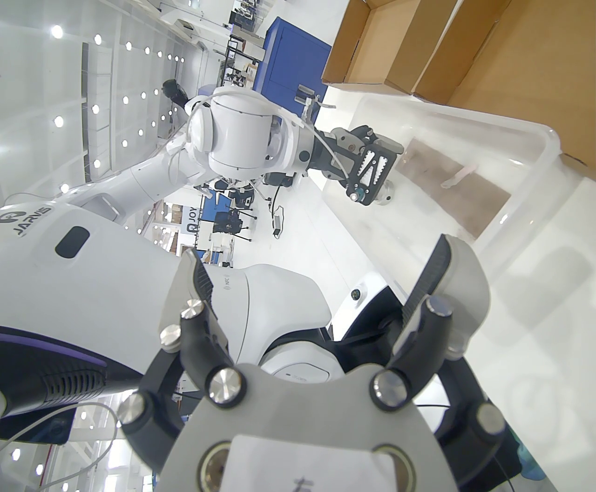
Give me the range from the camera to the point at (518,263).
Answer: 23.2 cm.
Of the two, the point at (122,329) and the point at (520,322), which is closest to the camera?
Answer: The point at (520,322).
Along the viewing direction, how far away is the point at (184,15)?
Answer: 475.5 cm.
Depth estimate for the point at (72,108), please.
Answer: 347.4 cm.
